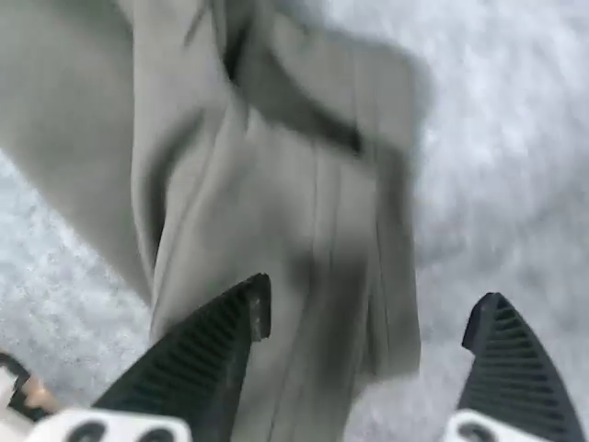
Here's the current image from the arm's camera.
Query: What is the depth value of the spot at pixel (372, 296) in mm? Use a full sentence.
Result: Along the camera's viewing axis, the spot at pixel (372, 296) is 159 millimetres out.
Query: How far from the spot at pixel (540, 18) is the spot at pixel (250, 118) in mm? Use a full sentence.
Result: The spot at pixel (250, 118) and the spot at pixel (540, 18) are 89 millimetres apart.
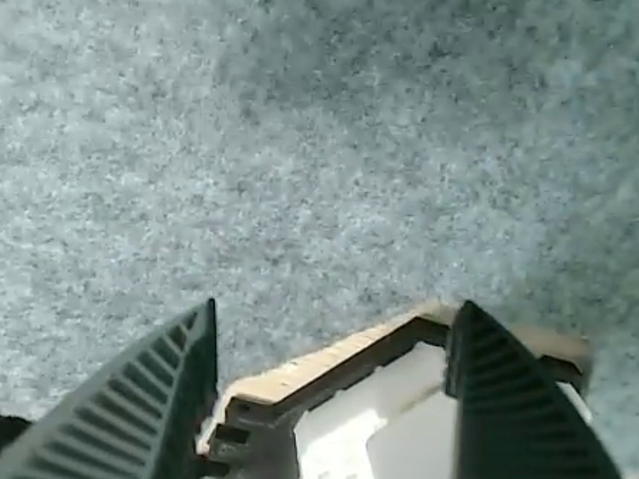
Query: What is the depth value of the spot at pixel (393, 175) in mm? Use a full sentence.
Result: Along the camera's viewing axis, the spot at pixel (393, 175) is 180 millimetres out.
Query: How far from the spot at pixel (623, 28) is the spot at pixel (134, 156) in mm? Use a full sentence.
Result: The spot at pixel (134, 156) and the spot at pixel (623, 28) are 130 millimetres apart.
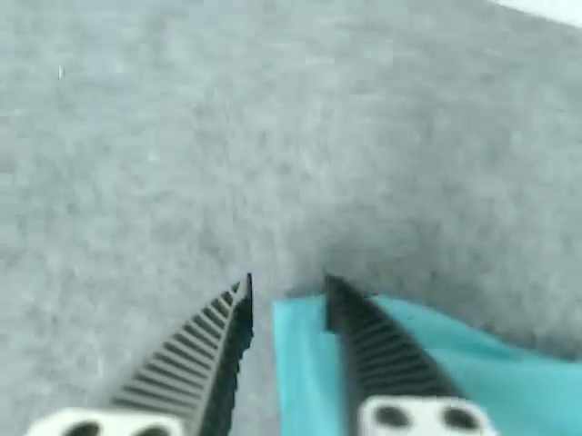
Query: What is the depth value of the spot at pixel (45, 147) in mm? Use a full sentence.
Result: Along the camera's viewing axis, the spot at pixel (45, 147) is 211 millimetres out.
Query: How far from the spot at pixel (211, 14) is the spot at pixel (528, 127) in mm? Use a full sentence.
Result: The spot at pixel (528, 127) and the spot at pixel (211, 14) are 186 millimetres apart.
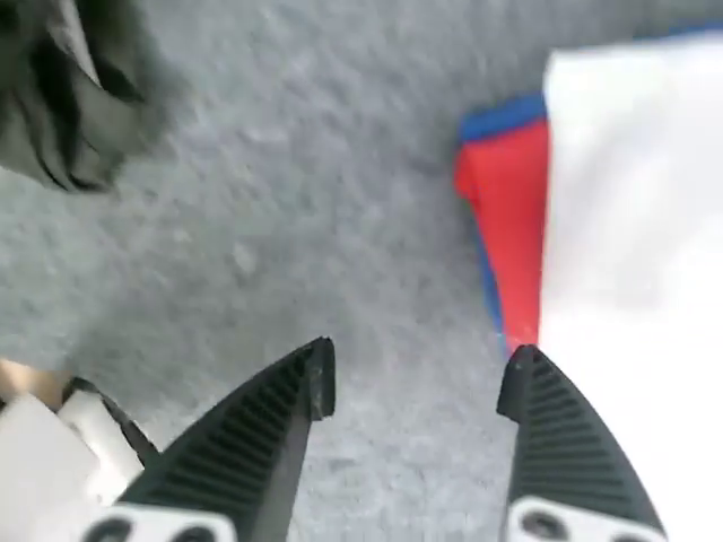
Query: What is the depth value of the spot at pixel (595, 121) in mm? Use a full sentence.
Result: Along the camera's viewing axis, the spot at pixel (595, 121) is 119 millimetres out.
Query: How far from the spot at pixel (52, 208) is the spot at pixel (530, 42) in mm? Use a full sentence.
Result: The spot at pixel (530, 42) and the spot at pixel (52, 208) are 173 millimetres apart.
